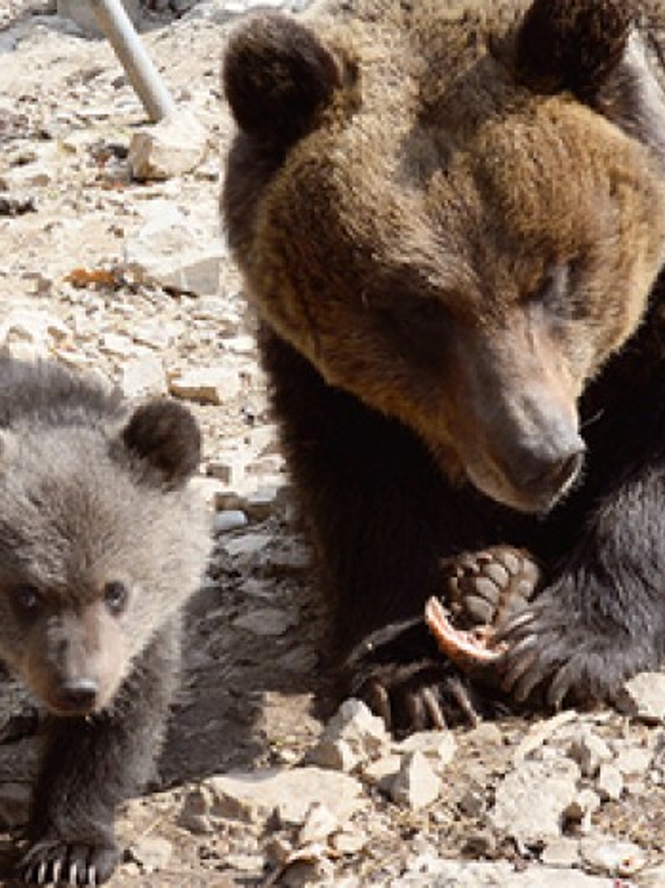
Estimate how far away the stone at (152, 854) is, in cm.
452.3
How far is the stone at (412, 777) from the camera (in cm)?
461.3
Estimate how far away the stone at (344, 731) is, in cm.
487.1
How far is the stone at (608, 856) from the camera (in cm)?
427.7
